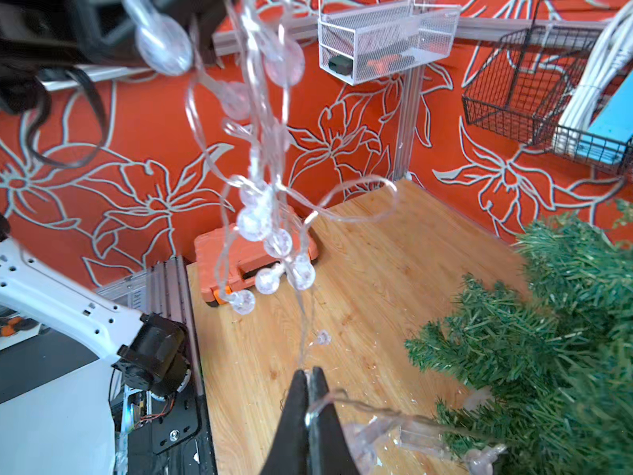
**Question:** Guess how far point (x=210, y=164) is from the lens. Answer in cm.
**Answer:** Depth: 61.5 centimeters.

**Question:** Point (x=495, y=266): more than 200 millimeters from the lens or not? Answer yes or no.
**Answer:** Yes

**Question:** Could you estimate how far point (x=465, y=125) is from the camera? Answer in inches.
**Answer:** Maybe 26.4 inches.

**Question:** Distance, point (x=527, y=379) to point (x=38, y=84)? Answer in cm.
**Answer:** 43.2 centimeters

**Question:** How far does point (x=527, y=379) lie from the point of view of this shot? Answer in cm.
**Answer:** I'd say 24.0 centimeters.

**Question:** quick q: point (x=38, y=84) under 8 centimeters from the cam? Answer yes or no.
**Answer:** No

